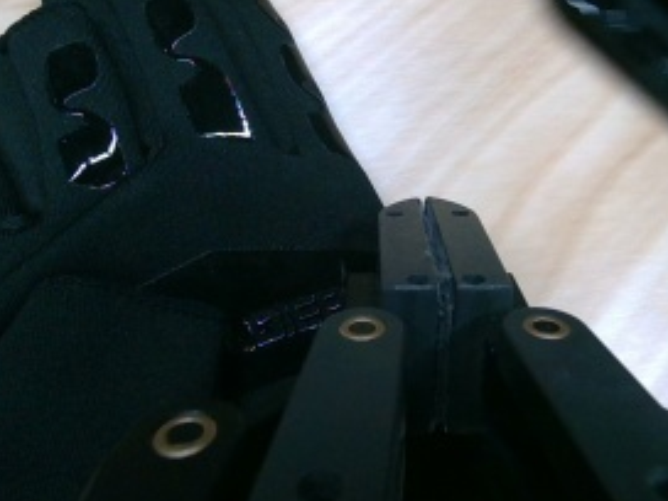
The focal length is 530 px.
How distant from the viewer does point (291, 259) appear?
0.10 meters

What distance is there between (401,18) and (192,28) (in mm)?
53

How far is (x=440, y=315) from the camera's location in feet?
0.27

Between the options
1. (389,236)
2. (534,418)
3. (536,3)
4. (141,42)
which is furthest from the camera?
(536,3)

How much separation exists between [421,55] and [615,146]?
5.4 cm

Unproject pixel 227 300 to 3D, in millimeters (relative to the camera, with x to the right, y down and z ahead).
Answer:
(-19, 9, 100)

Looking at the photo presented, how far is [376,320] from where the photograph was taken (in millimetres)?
78

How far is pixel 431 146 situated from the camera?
125 mm

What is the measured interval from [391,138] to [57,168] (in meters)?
0.07

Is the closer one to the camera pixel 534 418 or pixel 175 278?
pixel 534 418

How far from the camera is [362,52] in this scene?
13.3 cm

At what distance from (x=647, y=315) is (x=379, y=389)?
81 mm

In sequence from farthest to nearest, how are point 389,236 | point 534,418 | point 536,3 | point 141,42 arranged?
point 536,3, point 141,42, point 389,236, point 534,418

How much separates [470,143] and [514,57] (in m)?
0.03

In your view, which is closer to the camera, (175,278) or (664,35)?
(175,278)

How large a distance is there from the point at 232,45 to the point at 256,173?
0.03m

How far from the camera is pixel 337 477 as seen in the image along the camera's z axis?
0.168 ft

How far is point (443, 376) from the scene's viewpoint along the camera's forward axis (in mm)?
83

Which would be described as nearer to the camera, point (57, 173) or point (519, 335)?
point (519, 335)

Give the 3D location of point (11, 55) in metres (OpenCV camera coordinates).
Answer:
(-0.065, -0.039, 0.114)

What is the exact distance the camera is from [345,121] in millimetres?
126

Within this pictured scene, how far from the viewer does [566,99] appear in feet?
0.43

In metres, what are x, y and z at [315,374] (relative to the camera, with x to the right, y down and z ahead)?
(-0.002, 0.015, 0.067)
